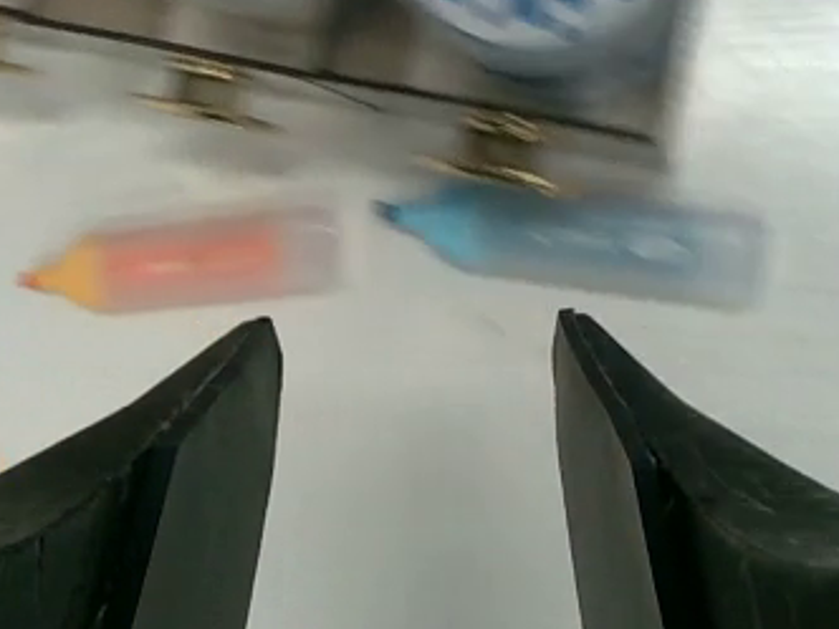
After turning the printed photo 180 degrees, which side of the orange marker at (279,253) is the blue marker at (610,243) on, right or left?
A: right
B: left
B
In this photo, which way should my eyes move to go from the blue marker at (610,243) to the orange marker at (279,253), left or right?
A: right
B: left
B
